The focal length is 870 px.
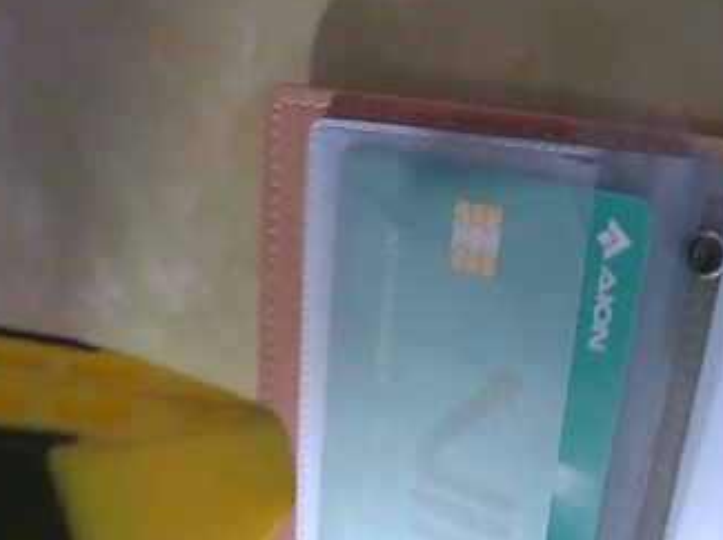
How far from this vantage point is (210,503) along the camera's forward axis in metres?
0.112

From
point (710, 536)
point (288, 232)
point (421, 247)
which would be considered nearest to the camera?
point (710, 536)

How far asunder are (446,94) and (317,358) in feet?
0.170

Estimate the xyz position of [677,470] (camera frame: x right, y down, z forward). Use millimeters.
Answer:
(45, 28, 119)

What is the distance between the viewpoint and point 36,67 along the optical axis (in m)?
0.208

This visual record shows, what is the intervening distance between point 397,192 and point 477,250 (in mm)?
17

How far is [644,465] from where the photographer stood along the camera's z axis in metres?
0.124

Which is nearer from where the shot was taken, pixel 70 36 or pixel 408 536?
pixel 408 536

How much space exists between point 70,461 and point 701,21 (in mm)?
98

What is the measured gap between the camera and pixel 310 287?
15.7 cm

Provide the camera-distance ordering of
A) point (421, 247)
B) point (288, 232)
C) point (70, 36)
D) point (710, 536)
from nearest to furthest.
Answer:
point (710, 536) < point (421, 247) < point (288, 232) < point (70, 36)

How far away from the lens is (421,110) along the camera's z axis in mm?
147

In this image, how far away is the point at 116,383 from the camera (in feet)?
0.410

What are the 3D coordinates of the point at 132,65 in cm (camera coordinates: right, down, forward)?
(-4.8, -4.2, 18.8)

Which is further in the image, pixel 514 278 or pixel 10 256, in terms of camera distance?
pixel 10 256

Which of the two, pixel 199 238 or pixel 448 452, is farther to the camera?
pixel 199 238

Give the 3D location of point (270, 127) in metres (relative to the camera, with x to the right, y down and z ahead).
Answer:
(-0.017, -0.026, 0.168)

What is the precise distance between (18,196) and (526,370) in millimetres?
147

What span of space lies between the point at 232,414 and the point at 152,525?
0.023 metres

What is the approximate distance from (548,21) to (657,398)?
0.058 m

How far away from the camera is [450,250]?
0.136 metres

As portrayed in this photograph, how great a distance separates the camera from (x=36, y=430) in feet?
0.332

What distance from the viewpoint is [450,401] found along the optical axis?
0.140 metres
